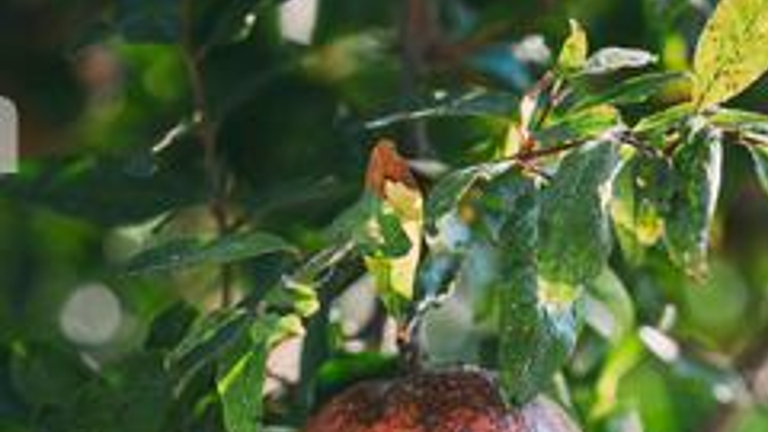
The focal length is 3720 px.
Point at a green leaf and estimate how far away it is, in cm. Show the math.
Pixel: (529, 305)
Edge pixels: (523, 187), (532, 395)
Apparent size = sqrt((532 - 523)**2 + (395 - 187)**2) = 208 px
Physical size ~ 5.2 cm
Depth = focal length * physical size / apparent size = 3720 * 5.2 / 208 = 93.0 cm
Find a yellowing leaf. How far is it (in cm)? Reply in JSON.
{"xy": [756, 17], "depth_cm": 93.1}
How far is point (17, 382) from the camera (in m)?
1.135
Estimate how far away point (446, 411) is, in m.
0.980
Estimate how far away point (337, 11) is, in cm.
133.3
